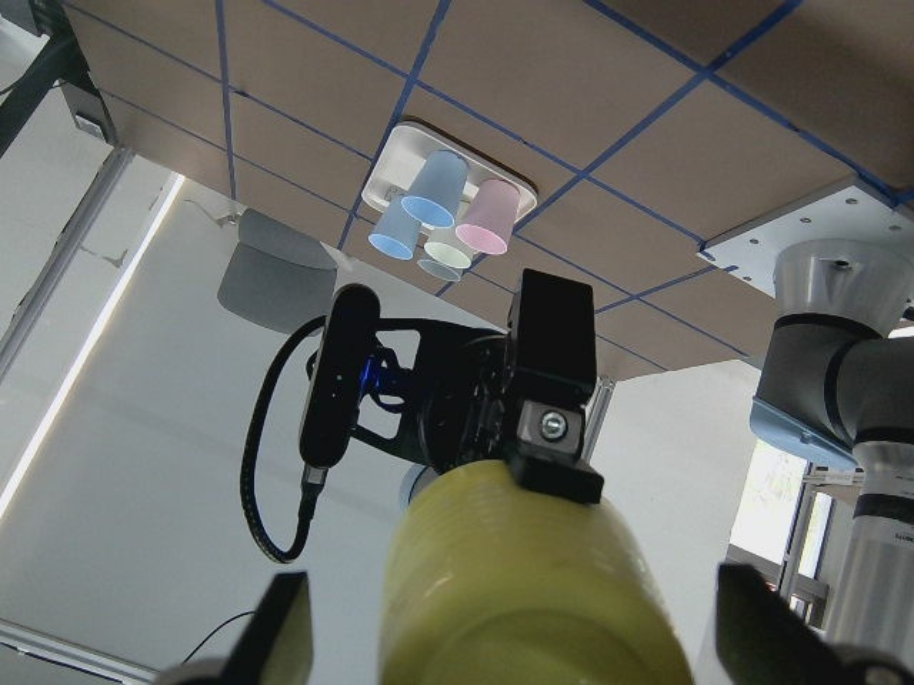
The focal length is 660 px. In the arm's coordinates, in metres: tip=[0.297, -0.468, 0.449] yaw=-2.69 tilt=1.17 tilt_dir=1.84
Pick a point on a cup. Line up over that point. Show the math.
Cup: at (527, 585)
Going straight down, the gripper lands at: (509, 583)
Offset right in the image: about 0.004 m
Offset up in the image: about 0.000 m
Image right, in the arm's axes = (cos(yaw), sin(yaw)) = (cos(-2.69), sin(-2.69)) = (-0.900, -0.436)
Image up, in the arm's axes = (-sin(yaw), cos(yaw)) = (0.436, -0.900)
Move = offset right * image right + offset up * image up = 0.004 * (-0.900, -0.436) + 0.000 * (0.436, -0.900) = (-0.004, -0.002) m
Goal = tip + move = (0.297, -0.468) + (-0.004, -0.002) = (0.293, -0.470) m
Length of the move = sqrt((-0.004)^2 + (-0.002)^2) = 0.004 m
Lined up before moving (within 0.02 m)? 0.004 < 0.02, so yes
